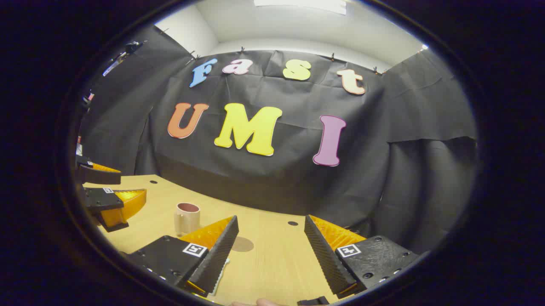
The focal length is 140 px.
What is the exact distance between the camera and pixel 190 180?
2.468 ft

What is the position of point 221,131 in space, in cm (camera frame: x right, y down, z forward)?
(-32.1, -17.3, 77.3)

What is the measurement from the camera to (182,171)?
29.75 inches

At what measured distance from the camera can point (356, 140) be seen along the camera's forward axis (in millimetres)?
670

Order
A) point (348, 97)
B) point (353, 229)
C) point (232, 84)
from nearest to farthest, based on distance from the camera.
point (353, 229)
point (348, 97)
point (232, 84)

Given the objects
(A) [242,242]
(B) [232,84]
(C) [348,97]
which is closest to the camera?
(A) [242,242]

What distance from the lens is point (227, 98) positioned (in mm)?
802

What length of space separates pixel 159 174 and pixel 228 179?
0.640m

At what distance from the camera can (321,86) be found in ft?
2.516

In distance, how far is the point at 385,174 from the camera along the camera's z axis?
23.29 inches

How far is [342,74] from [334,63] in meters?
0.186

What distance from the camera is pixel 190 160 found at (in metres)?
0.755

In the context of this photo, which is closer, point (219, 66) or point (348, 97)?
point (348, 97)

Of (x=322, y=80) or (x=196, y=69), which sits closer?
(x=322, y=80)

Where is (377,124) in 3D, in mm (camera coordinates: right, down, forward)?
(635, -222, 641)

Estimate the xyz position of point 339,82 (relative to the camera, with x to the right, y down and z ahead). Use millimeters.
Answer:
(458, -586, 743)

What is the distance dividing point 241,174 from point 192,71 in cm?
121.9

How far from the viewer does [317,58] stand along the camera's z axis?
802mm

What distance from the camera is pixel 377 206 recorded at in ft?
1.872

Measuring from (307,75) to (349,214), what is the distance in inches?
41.86

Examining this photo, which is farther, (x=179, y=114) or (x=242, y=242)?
(x=179, y=114)

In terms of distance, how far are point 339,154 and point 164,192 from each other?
0.994 meters

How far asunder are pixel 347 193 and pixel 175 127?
125.2 cm
